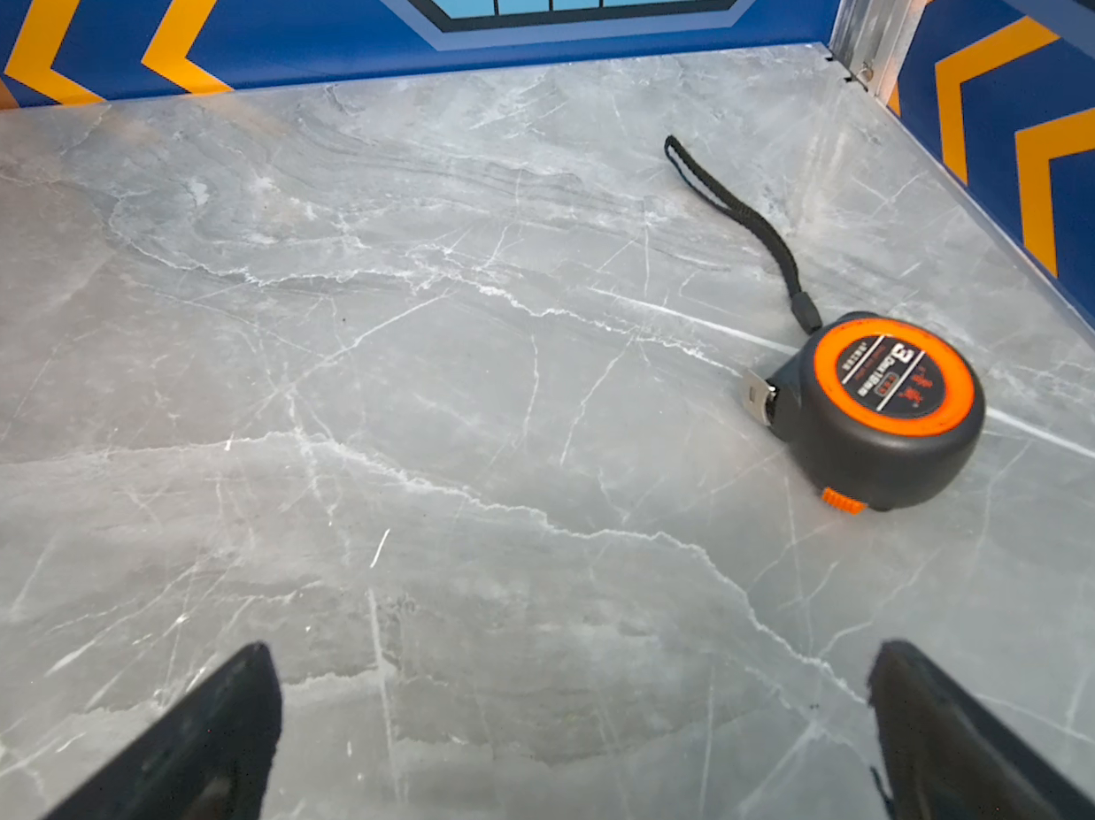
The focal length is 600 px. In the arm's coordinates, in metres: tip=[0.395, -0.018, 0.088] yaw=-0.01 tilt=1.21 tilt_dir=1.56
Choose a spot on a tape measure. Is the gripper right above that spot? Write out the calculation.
Tape measure: pixel (875, 398)
Going straight down, the gripper lands at: (572, 762)
Offset right in the image ≈ 0.092 m
Offset up in the image ≈ 0.079 m
Image right, in the arm's axes = (cos(yaw), sin(yaw)) = (cos(-0.01), sin(-0.01)) = (1.000, -0.010)
Image up, in the arm's axes = (-sin(yaw), cos(yaw)) = (0.010, 1.000)
Move = offset right × image right + offset up × image up = 0.092 × (1.000, -0.010) + 0.079 × (0.010, 1.000) = (0.093, 0.078) m
Goal = tip + move = (0.395, -0.018) + (0.093, 0.078) = (0.488, 0.060) m
Length of the move = √(0.093² + 0.078²) = 0.121 m
Lined up (within 0.02 m)? 0.121 ≥ 0.02, so no
